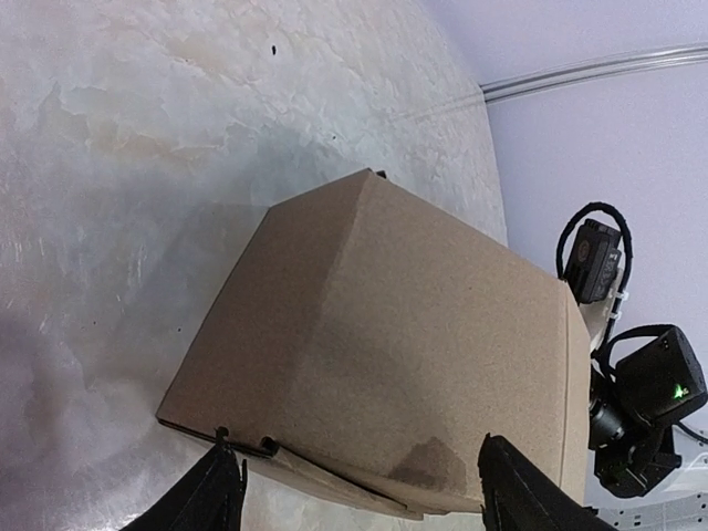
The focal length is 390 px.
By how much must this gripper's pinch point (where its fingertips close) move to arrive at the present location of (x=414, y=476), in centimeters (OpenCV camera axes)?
(1.5, 0.7, 0.3)

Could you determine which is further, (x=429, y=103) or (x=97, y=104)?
(x=429, y=103)

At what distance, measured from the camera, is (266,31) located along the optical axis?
0.189 metres

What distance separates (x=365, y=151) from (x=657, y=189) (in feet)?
1.956

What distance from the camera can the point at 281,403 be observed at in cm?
9.2

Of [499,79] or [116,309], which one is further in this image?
[499,79]

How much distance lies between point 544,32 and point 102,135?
673mm

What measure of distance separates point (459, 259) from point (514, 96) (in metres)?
0.714

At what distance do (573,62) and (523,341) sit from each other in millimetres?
715

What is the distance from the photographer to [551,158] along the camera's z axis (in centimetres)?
65.6

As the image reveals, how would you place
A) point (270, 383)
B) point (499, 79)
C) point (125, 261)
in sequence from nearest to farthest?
point (270, 383) < point (125, 261) < point (499, 79)

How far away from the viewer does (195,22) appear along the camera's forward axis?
0.148m

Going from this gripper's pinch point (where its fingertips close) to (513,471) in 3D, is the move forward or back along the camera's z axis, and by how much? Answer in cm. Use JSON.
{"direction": "back", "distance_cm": 2.2}

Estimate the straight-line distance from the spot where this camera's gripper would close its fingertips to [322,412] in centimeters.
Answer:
1.7

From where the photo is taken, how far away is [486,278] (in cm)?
14.1

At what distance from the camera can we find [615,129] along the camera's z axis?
0.583m

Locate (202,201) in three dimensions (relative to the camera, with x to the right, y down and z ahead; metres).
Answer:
(-0.062, -0.026, 0.150)

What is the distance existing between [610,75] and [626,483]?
70.5 cm

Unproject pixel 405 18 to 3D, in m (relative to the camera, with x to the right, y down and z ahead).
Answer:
(0.057, -0.282, 0.381)

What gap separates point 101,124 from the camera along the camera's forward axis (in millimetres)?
113

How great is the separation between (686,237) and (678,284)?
84 millimetres

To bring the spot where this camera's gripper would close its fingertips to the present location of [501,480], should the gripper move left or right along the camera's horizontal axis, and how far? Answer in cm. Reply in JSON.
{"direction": "right", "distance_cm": 3.3}

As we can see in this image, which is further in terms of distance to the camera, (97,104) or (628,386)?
(628,386)

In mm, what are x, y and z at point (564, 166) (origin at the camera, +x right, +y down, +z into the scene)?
(390, -186, 641)

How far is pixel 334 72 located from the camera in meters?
0.243

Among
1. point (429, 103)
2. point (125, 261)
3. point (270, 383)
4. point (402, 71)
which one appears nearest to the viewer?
point (270, 383)

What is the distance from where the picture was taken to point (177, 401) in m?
0.119
